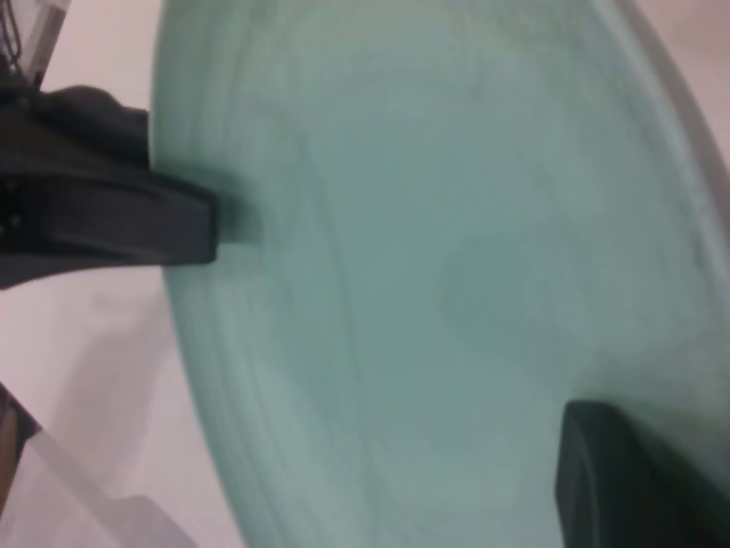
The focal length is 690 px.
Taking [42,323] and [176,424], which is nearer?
[176,424]

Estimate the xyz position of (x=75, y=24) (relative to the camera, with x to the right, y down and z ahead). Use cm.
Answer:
(-31.7, -28.7, 78.5)

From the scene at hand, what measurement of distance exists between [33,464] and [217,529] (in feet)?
3.931

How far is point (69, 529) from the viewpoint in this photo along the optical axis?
51.46 inches

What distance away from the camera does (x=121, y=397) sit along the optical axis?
0.544 m

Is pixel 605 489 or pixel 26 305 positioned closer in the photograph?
pixel 605 489

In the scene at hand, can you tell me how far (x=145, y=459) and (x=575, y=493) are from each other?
440 millimetres

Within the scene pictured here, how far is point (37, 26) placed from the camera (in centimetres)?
92.6

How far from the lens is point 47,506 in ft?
4.509

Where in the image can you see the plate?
(435,263)

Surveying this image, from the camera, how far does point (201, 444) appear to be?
18.14 inches

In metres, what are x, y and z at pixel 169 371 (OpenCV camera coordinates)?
(-0.139, 0.067, 0.510)

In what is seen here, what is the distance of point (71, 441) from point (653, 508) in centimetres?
57.1

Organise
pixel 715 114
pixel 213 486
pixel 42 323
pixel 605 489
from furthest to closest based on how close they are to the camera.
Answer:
pixel 42 323 > pixel 213 486 > pixel 715 114 > pixel 605 489

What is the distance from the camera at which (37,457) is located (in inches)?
57.07

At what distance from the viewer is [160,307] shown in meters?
0.540

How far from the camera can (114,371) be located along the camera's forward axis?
562 millimetres

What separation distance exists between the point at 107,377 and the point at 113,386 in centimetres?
1.4
